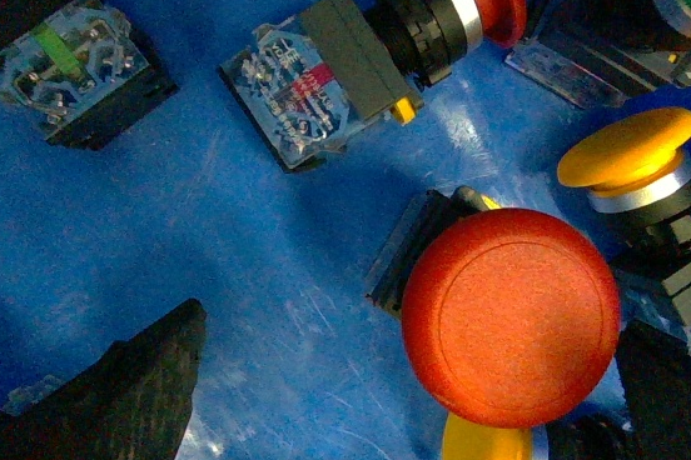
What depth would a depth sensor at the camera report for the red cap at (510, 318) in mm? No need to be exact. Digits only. 80
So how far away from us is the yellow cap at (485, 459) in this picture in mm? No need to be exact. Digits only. 131
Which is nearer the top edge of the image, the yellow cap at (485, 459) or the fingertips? the fingertips
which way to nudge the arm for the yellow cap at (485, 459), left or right right
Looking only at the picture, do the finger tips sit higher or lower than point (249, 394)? higher
